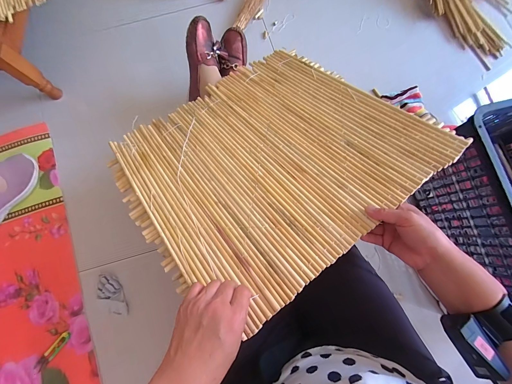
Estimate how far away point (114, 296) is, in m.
0.671
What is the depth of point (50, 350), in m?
0.637
